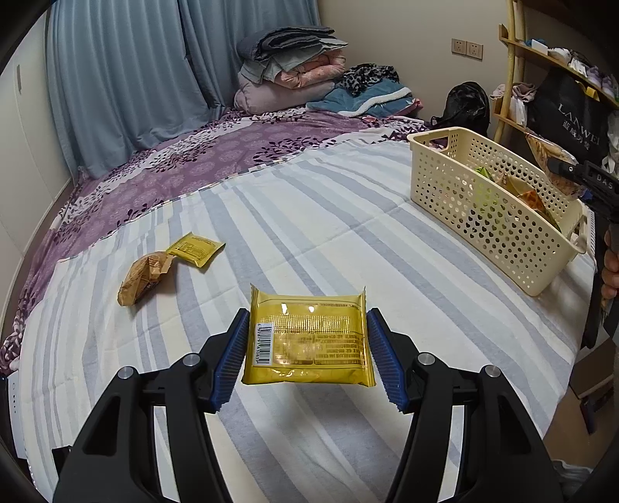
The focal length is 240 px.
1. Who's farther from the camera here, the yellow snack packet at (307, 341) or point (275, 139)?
Point (275, 139).
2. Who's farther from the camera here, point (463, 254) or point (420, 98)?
Point (420, 98).
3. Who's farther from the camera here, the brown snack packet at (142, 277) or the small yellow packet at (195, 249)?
The small yellow packet.
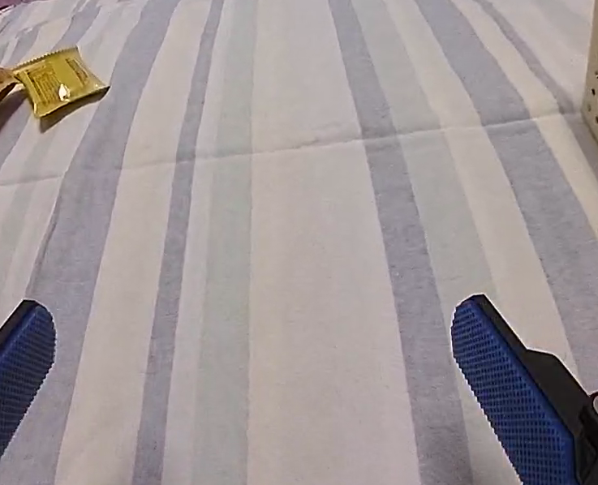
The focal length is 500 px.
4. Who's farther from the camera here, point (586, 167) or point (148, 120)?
Point (148, 120).
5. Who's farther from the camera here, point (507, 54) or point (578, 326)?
Point (507, 54).
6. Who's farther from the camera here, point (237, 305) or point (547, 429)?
Point (237, 305).
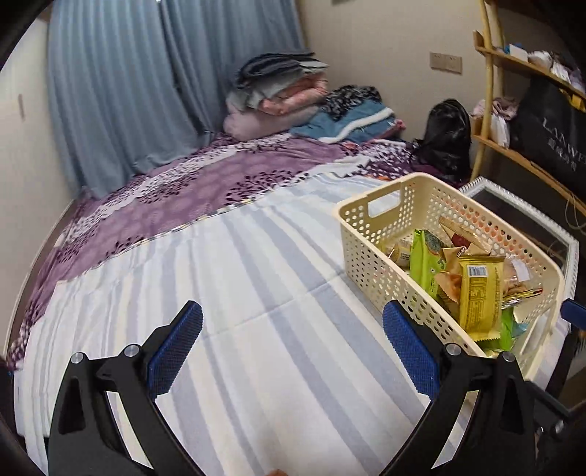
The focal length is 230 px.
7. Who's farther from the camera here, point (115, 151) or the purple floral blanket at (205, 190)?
Point (115, 151).
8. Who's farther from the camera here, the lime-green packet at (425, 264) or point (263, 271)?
Point (263, 271).
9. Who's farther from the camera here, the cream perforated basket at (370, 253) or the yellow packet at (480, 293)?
The cream perforated basket.
